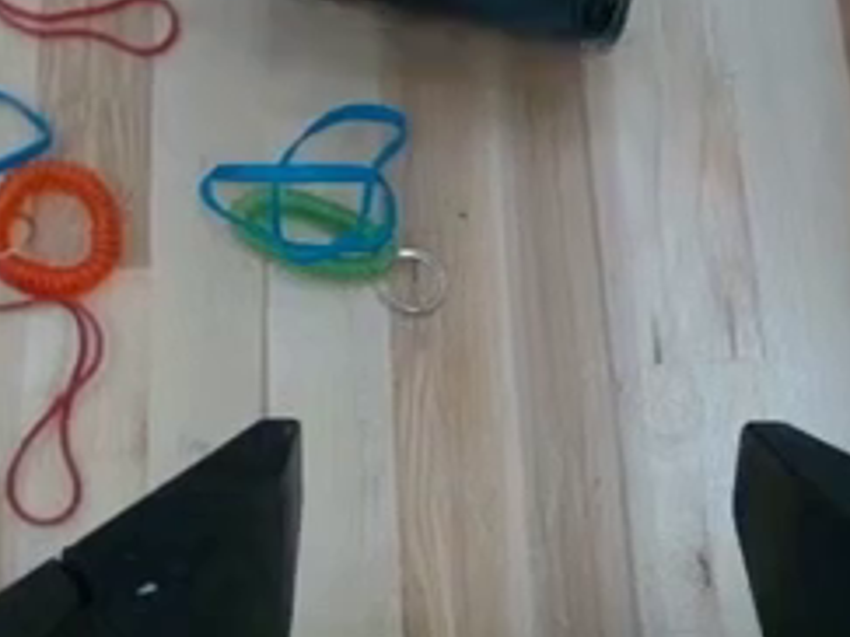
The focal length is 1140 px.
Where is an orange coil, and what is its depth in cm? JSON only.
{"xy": [50, 281], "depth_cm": 41.4}
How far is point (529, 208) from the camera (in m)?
0.415
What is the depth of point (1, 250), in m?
0.419
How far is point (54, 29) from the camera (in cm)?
44.6
